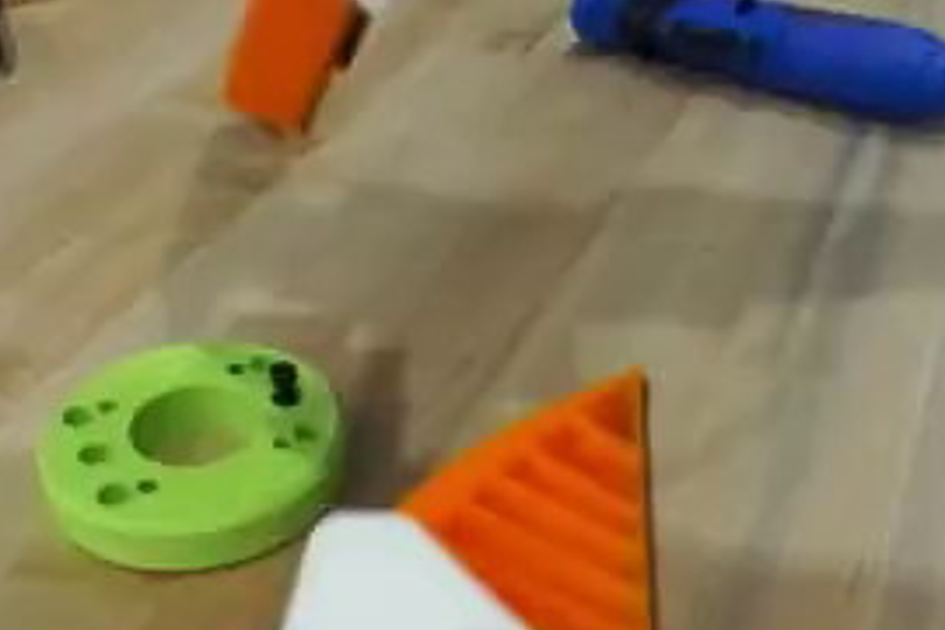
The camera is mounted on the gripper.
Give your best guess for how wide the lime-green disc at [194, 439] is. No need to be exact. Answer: 0.08 meters
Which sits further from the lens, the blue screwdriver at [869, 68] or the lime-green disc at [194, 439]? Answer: the blue screwdriver
